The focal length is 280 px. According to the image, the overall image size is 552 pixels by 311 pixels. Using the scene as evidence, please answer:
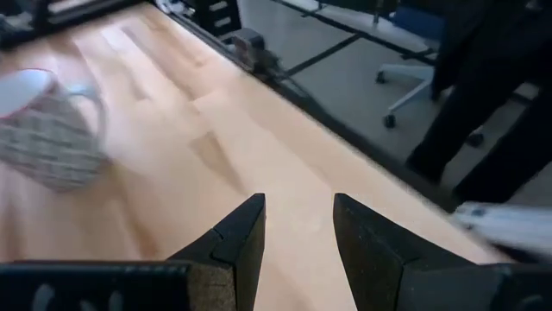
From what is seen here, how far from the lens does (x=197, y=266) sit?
3.8 cm

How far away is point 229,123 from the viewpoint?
34.6cm

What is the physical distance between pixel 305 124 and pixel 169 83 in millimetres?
226

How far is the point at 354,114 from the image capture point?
1472 millimetres

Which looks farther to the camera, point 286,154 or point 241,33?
point 241,33

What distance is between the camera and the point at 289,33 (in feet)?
6.951

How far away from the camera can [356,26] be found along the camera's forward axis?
205.4cm

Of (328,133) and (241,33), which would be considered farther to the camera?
(241,33)

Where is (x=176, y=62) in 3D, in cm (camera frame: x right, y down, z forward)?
(-16.6, -15.6, 45.5)

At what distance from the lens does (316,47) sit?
1.936 meters

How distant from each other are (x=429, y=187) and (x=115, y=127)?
1.236 feet

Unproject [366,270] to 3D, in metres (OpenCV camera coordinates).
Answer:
(0.025, 0.031, 0.077)

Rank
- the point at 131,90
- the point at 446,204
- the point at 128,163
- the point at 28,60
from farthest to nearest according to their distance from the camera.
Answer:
the point at 28,60
the point at 131,90
the point at 128,163
the point at 446,204

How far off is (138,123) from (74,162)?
101 millimetres

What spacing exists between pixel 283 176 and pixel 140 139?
0.189 m

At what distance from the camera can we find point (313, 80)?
5.558ft

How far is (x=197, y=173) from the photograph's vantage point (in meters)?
0.300

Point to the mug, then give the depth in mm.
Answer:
(43, 130), 241 mm
